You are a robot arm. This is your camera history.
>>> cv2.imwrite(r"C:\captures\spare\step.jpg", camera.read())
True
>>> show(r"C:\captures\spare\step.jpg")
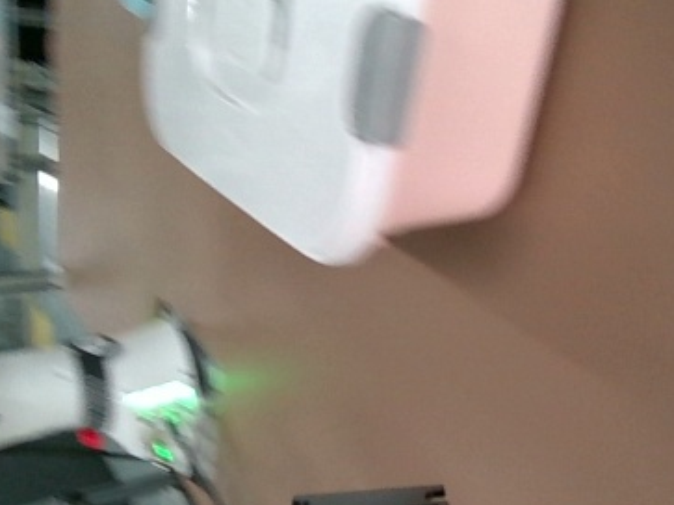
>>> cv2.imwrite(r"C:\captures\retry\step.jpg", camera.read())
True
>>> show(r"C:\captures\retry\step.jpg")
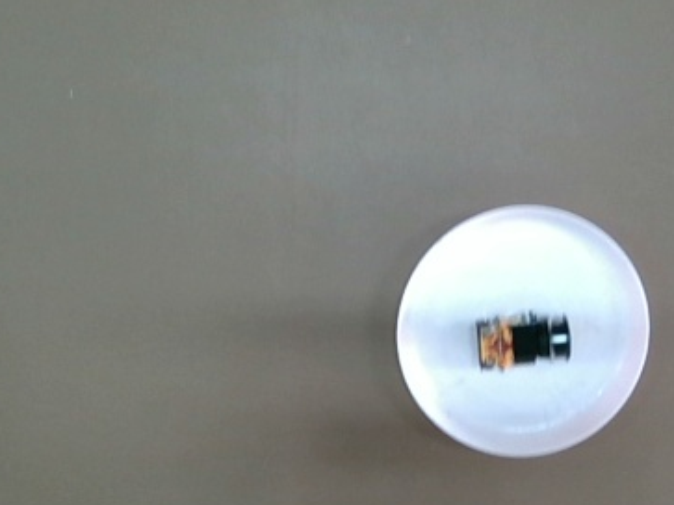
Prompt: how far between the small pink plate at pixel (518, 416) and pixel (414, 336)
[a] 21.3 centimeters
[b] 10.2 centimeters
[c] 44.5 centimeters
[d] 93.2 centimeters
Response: b

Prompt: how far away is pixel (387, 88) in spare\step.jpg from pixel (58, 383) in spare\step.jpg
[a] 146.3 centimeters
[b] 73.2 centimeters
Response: b

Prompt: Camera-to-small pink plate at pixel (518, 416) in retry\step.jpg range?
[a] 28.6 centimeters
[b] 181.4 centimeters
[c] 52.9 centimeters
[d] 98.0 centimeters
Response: c

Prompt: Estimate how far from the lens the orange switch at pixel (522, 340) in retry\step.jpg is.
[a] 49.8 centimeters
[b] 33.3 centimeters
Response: a

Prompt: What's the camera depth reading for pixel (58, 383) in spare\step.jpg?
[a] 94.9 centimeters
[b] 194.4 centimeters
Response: a

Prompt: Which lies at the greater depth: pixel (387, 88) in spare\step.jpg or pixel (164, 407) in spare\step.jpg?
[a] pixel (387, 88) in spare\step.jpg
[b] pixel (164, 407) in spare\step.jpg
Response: b

